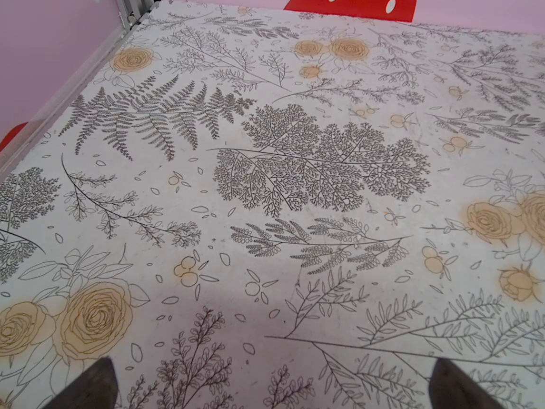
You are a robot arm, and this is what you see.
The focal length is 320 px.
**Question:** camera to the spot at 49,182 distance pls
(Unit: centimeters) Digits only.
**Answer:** 22.5

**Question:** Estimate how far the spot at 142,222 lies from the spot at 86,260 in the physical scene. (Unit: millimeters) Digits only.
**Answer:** 35

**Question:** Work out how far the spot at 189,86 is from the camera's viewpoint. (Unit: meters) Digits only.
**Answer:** 0.278

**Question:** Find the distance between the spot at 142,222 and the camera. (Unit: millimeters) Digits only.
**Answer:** 204

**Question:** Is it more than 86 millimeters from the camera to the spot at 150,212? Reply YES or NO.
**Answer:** YES

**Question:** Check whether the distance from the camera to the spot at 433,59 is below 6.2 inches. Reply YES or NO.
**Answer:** NO

